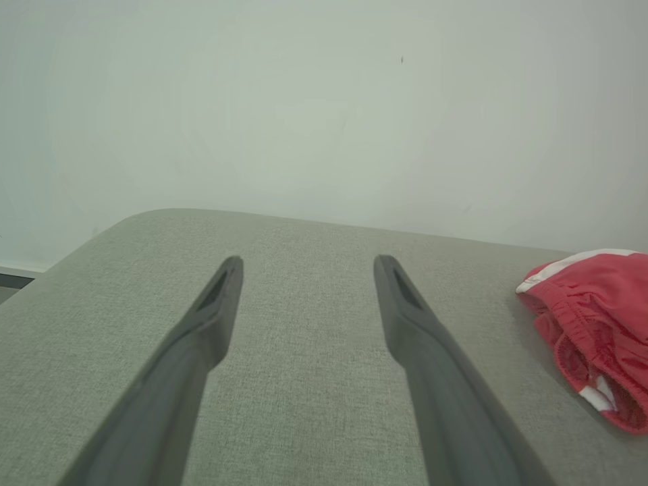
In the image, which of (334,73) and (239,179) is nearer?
(334,73)

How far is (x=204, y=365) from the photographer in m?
0.077

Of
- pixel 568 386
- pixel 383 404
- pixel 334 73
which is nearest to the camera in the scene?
pixel 383 404

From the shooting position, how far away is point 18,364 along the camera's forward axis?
222 mm

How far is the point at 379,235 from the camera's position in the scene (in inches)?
18.60

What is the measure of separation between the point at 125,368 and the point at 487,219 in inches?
26.31

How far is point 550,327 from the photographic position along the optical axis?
0.957 feet

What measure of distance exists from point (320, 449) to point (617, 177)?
75.7cm

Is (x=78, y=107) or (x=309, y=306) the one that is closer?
(x=309, y=306)

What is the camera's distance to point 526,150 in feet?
2.040

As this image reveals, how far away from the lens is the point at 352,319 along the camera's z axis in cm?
29.7

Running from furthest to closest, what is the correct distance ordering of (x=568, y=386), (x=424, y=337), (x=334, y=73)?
1. (x=334, y=73)
2. (x=568, y=386)
3. (x=424, y=337)

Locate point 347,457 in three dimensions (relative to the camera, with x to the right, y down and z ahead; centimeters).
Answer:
(1.5, 13.4, 19.7)

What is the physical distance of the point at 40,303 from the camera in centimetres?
28.5

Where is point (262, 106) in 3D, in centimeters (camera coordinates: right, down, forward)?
(-11.2, -24.7, 59.5)

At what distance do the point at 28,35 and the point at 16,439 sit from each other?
27.88 inches

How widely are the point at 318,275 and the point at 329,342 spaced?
0.096 metres

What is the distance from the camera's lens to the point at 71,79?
57.4 centimetres

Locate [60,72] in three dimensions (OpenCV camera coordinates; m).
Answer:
(-0.486, -0.317, 0.568)

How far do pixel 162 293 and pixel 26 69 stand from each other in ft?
1.991

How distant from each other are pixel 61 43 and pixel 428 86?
2.155ft

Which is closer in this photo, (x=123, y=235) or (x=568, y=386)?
(x=568, y=386)

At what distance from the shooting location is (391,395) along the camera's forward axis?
0.236 m
